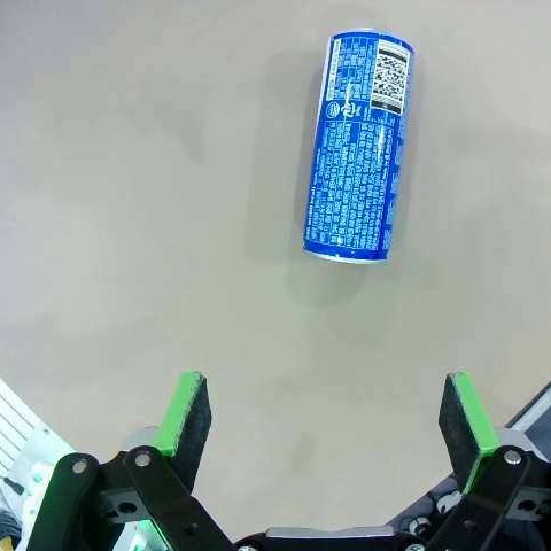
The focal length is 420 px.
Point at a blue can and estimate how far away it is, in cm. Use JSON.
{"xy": [367, 69], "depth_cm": 20.7}
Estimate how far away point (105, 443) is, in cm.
29.7
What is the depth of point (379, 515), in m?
0.343
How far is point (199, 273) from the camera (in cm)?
27.6
